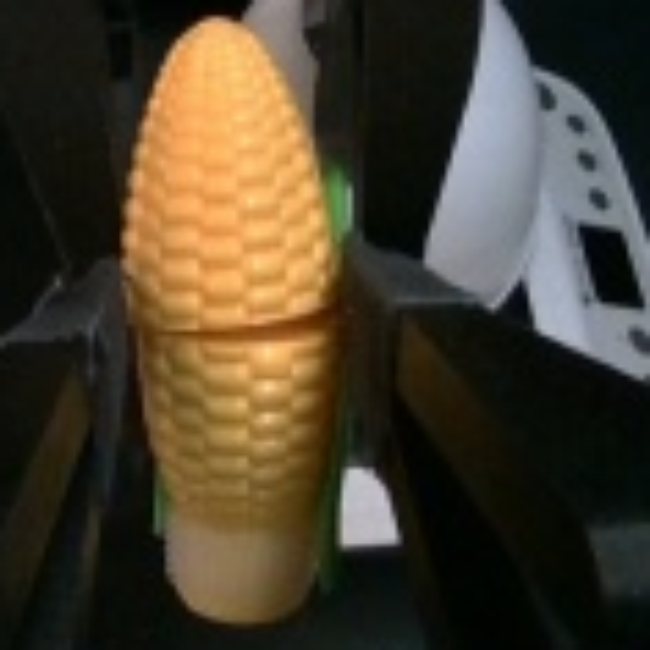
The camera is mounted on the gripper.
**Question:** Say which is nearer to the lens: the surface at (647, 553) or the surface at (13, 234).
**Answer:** the surface at (647, 553)

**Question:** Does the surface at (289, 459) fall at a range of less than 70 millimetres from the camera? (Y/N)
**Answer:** N

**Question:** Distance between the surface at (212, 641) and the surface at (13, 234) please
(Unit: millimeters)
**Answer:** 168 millimetres

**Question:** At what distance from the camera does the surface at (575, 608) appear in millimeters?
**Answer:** 82 millimetres

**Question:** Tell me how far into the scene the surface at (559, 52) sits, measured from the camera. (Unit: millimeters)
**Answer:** 433 millimetres

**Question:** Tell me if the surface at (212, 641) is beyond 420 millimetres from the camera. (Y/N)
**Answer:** N

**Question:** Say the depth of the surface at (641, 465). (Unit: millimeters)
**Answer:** 86 millimetres

